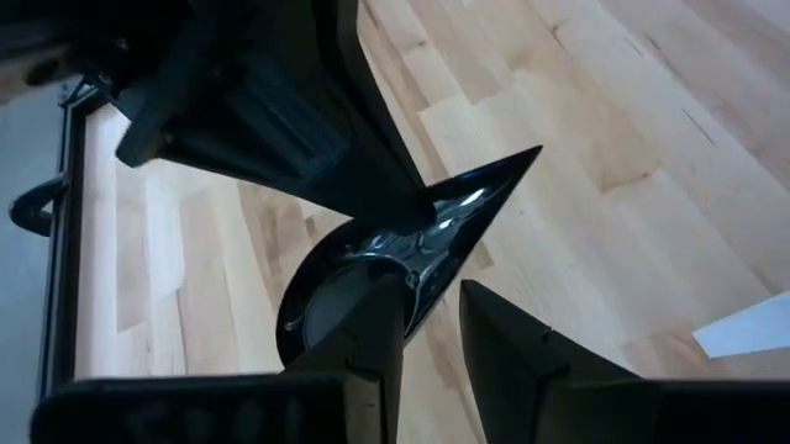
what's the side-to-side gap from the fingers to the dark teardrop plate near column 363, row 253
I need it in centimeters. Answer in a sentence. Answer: Lining my fingers up with the dark teardrop plate near column 363, row 253 takes a sideways move of 2.1 cm to the left.
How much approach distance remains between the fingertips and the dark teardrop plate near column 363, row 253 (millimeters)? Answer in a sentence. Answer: Projected onto the approach axis, the distance from the fingertips to the dark teardrop plate near column 363, row 253 comes to 12 mm.
